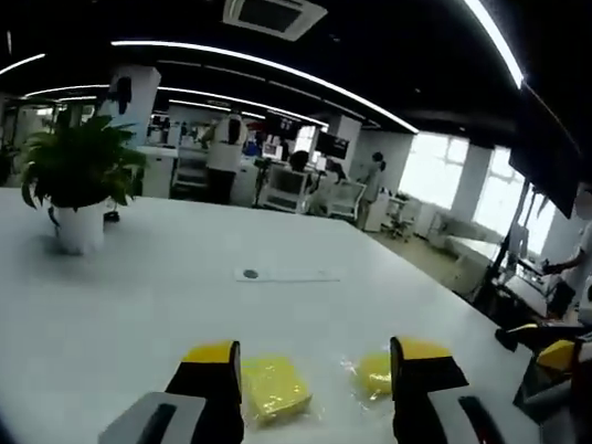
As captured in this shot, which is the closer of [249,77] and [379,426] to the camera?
[379,426]

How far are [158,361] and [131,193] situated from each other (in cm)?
47.3

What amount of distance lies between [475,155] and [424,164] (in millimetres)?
1359

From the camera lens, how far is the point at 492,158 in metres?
3.435

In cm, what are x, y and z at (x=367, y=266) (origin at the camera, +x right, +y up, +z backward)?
(24.6, -15.4, -77.3)

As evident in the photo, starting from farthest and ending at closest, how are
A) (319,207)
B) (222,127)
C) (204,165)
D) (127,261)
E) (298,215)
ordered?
1. (319,207)
2. (204,165)
3. (222,127)
4. (298,215)
5. (127,261)

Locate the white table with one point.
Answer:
(91, 321)

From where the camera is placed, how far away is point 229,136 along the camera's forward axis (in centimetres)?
253.8

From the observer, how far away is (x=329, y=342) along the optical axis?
38.8 cm

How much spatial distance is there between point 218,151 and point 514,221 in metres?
2.781

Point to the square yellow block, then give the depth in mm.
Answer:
(274, 387), 236 mm

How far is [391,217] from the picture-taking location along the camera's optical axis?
4547 mm

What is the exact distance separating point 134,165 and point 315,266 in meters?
0.588

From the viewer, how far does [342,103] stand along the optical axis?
215.10 inches

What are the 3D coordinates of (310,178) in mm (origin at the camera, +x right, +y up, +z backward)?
(174, 522, -2759)

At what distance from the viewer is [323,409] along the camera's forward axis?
0.807ft

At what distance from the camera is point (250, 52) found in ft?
10.370

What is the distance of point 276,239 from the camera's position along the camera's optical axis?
32.64 inches

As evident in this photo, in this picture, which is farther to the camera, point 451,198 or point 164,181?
point 451,198
